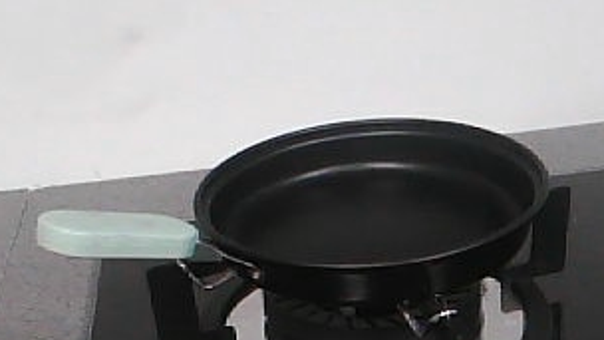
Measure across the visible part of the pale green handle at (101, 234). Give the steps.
Actual size ≈ 6.3 cm
Opposite edges: (36, 234), (197, 234)
Size in the image = 197 − 36 = 161 px
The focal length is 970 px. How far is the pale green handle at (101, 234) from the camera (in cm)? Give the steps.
Distance from the camera = focal length × actual size ÷ size in the image = 970 × 6.3 ÷ 161 = 38.0 cm
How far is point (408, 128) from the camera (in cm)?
52.7
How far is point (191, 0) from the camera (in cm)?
67.7
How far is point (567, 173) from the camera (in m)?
0.68
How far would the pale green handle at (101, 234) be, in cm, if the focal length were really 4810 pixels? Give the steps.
Distance from the camera = focal length × actual size ÷ size in the image = 4810 × 6.3 ÷ 161 = 188.2 cm
